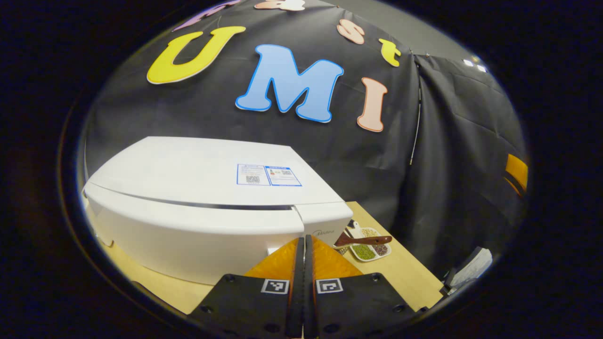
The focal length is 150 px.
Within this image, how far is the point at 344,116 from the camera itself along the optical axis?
572mm

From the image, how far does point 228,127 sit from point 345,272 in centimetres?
51.5

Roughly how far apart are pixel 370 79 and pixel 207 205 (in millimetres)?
804

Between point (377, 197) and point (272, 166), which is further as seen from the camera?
point (377, 197)

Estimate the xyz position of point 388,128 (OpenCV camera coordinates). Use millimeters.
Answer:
(446, -260, 655)

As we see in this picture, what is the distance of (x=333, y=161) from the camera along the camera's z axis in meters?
0.63

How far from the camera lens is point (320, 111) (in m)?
0.53

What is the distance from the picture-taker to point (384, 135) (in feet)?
2.17

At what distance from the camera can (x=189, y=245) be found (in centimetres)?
11.4

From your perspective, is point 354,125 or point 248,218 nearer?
point 248,218

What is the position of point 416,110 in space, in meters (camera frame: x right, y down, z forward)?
(0.690, -0.428, 0.638)

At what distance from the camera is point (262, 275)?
75 mm

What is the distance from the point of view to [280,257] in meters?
0.10

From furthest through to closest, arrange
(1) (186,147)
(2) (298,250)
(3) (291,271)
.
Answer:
(1) (186,147) > (2) (298,250) > (3) (291,271)

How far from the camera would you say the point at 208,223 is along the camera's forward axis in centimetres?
11.4

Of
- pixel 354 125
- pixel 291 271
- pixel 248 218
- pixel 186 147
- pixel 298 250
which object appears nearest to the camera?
pixel 291 271

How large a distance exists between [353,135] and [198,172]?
604 mm

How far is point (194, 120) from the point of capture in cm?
36.6

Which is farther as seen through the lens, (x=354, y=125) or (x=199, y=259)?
(x=354, y=125)

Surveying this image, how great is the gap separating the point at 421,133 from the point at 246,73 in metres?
0.93

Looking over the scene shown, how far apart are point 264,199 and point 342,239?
0.26m

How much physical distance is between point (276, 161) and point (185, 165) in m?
0.16

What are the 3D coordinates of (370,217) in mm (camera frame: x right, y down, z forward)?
(325, 240, 634)
